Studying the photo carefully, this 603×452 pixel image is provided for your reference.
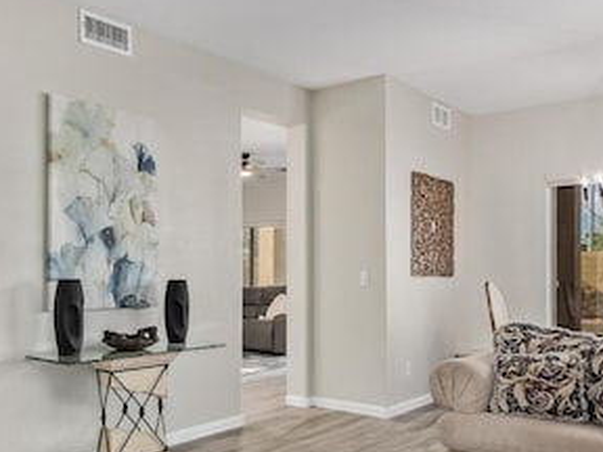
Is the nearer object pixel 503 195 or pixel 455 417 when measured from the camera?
pixel 455 417

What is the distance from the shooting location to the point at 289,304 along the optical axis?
5.74 metres

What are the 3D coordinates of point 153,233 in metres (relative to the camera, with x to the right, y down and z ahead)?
(-0.95, 0.05, 4.08)

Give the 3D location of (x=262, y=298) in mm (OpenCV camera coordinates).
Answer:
(-597, 1068, 9526)

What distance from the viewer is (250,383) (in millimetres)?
6559

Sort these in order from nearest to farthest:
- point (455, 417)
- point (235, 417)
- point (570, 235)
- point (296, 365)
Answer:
point (455, 417), point (235, 417), point (296, 365), point (570, 235)

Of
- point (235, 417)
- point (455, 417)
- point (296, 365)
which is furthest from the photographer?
point (296, 365)

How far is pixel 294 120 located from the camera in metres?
5.66

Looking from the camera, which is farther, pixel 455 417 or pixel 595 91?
pixel 595 91

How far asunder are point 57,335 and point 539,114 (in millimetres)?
5081

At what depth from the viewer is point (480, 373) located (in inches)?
130

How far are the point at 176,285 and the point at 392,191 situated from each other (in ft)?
7.18

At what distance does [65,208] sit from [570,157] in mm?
4756

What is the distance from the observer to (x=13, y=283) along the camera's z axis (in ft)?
10.6

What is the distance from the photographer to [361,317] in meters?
5.41

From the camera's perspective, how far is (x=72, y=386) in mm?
3540

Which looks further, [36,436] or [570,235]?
[570,235]

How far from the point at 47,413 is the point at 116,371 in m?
0.46

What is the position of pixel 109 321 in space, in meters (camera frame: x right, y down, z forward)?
(-1.17, 0.58, 3.80)

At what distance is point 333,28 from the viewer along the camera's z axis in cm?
435

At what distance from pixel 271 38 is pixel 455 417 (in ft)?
8.72

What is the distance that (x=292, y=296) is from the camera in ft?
18.8

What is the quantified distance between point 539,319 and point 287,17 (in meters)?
3.97
